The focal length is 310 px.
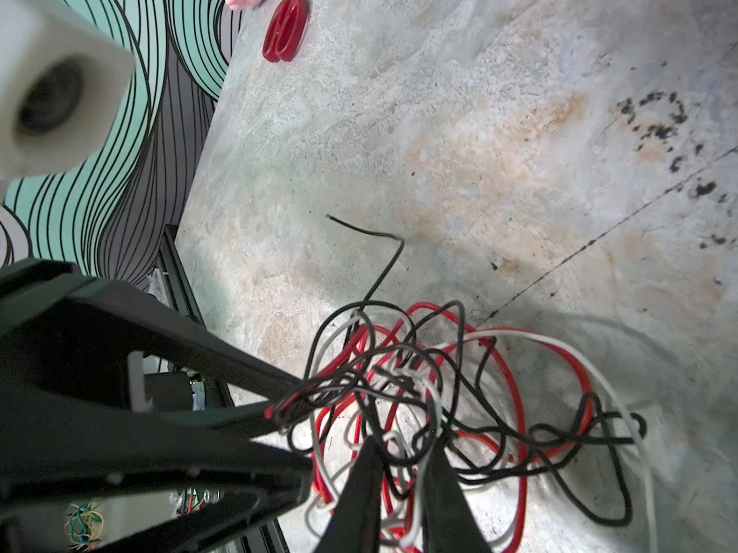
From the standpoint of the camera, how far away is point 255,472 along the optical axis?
0.09 m

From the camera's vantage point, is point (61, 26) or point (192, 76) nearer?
point (61, 26)

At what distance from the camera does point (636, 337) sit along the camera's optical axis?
3.74 inches

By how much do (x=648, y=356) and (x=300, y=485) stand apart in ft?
0.37

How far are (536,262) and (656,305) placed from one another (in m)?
0.04

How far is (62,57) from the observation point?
0.07 metres

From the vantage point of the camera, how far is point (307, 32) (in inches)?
11.07

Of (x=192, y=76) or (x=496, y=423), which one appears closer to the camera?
(x=496, y=423)

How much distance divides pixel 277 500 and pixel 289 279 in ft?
0.56

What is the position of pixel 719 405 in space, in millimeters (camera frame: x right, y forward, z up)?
(99, 80, -34)

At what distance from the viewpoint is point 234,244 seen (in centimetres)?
33.6

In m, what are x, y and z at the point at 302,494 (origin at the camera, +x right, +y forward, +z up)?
(-0.019, 0.096, -0.060)

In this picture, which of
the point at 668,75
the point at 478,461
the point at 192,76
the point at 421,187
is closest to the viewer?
the point at 668,75

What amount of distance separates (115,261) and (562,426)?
61.6cm

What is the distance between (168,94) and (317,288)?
405mm

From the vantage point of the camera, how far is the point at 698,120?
8.9cm

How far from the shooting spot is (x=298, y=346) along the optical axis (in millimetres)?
233

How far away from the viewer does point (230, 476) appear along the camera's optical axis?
0.283 ft

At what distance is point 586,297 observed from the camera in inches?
4.20

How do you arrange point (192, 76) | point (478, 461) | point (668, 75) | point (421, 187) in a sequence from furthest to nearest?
point (192, 76), point (421, 187), point (478, 461), point (668, 75)

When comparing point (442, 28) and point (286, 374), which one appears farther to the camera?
point (442, 28)

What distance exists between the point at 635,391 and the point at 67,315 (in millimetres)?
175

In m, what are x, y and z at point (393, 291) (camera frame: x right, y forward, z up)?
(0.015, 0.173, -0.008)
